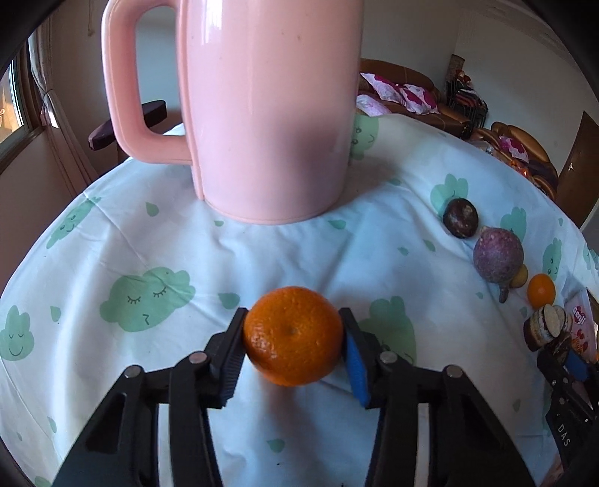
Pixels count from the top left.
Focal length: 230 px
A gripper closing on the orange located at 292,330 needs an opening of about 4 cm.
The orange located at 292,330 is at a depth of 9 cm.
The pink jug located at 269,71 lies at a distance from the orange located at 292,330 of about 13 cm.
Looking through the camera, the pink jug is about 9 cm away.
